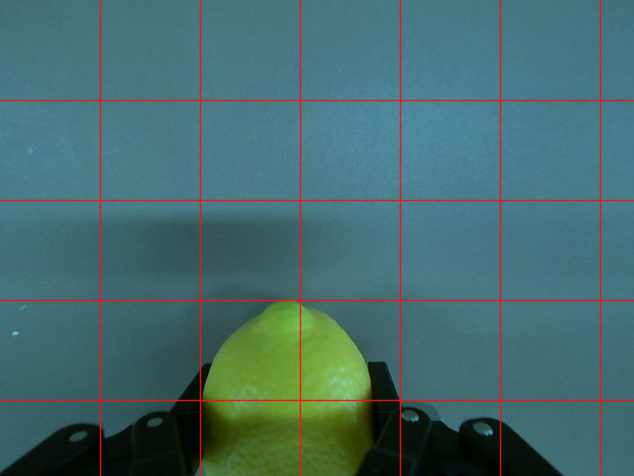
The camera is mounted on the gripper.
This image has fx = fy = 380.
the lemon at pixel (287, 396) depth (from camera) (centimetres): 11.4
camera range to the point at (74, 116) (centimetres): 18.8
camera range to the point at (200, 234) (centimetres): 19.6
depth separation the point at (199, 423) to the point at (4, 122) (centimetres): 6.1
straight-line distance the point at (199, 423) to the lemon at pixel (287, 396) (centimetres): 3.6
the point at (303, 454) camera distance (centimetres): 11.1
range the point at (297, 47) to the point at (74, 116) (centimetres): 11.5
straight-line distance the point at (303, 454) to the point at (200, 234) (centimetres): 12.1
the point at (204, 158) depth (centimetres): 19.2
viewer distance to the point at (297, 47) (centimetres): 18.6
